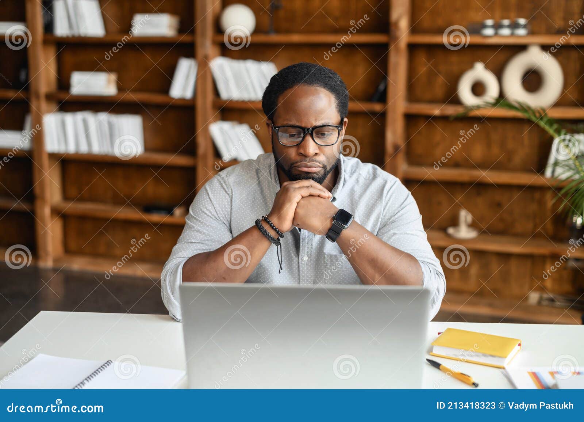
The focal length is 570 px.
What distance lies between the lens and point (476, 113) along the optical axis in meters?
3.04

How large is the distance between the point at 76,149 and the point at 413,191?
2.17m

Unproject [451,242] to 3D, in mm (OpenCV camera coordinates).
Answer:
(887, 173, 3197)

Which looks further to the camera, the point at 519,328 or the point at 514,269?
the point at 514,269

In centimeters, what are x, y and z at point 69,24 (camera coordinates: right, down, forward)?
(-141, -118, 364)

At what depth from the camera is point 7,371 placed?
1.18 m

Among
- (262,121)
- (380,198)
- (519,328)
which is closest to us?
(519,328)

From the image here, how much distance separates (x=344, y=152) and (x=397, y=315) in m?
2.63

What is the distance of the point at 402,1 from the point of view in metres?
3.03

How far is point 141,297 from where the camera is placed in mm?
3369

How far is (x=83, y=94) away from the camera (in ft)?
12.0

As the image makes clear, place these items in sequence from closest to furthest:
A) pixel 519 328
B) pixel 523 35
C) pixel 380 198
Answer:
pixel 519 328, pixel 380 198, pixel 523 35

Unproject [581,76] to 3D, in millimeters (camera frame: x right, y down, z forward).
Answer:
(1529, -710, 3029)

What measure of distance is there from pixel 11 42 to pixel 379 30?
2448 mm

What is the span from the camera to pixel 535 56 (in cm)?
298

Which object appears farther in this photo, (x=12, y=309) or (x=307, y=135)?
(x=12, y=309)

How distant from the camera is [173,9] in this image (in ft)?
11.8

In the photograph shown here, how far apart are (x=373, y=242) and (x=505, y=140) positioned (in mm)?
2007

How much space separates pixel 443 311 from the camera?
3.19 metres

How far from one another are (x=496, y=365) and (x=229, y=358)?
0.60 metres

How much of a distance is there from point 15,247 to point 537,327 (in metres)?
3.82

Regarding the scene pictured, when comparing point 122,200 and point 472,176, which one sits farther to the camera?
point 122,200

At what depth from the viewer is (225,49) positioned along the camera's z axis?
3.53 meters
